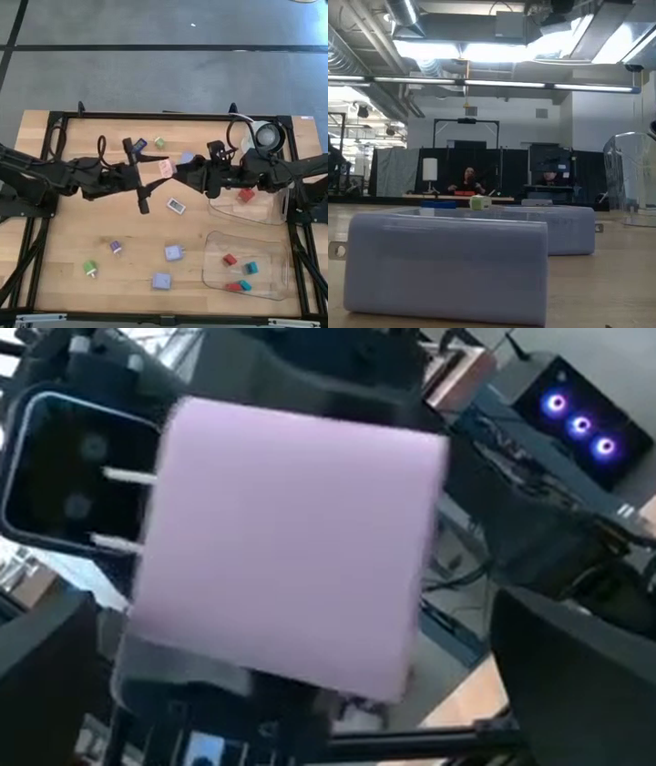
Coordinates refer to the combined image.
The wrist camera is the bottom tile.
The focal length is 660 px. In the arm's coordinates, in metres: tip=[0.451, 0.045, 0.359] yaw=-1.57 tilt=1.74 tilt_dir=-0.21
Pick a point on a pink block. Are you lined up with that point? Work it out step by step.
Pink block: at (286, 551)
Where the gripper would land if lowered straight down: (302, 617)
Error right in the picture ≈ 0.008 m (as if seen from straight overhead; perspective puts the point's pixel left of the landing spot)
Error up in the picture ≈ -0.006 m (as if seen from straight overhead; perspective puts the point's pixel above the landing spot)
Picture right, in the arm's axes = (cos(yaw), sin(yaw)) = (cos(-1.57), sin(-1.57)) = (0.001, -1.000)
Picture up, in the arm's axes = (-sin(yaw), cos(yaw)) = (1.000, 0.001)
Move = error right · picture right + error up · picture up = 0.008 · (0.001, -1.000) + (-0.006) · (1.000, 0.001) = (-0.006, -0.008) m
Goal = tip + move = (0.451, 0.045) + (-0.006, -0.008) = (0.445, 0.037) m
Length of the move = √((-0.006)² + (-0.008)²) = 0.010 m
Lined up (within 0.02 m)? 0.010 < 0.02, so yes
